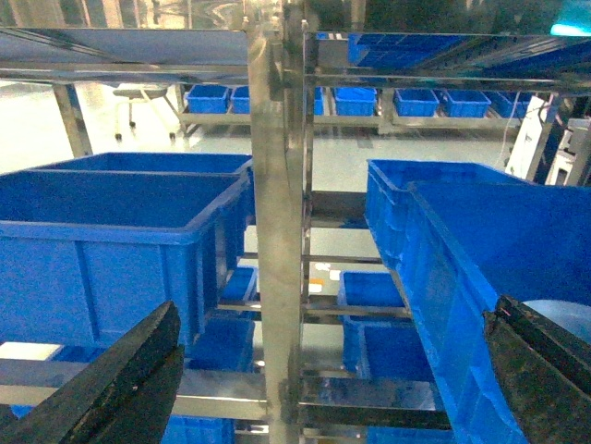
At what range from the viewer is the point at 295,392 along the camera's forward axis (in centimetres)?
41.8

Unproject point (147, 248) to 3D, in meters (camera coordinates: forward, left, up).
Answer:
(0.423, 0.178, -0.020)

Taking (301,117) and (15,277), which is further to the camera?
(15,277)

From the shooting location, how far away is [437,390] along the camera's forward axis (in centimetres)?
45.2

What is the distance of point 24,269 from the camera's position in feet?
1.464

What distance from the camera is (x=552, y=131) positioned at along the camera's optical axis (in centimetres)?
98.8

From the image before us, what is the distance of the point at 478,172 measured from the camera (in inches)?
41.43

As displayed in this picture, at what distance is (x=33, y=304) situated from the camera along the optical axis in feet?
1.526

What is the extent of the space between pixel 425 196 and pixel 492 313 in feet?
1.852

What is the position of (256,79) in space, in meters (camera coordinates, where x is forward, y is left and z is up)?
(0.242, 0.032, 0.098)

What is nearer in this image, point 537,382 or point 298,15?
point 537,382

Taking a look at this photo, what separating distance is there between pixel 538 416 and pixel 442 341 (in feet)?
1.253

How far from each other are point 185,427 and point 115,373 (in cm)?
74.4

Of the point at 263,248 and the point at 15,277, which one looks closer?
the point at 263,248

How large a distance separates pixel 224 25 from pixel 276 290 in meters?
0.210

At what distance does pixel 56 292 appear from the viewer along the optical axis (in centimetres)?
45.5

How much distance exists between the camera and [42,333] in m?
0.482
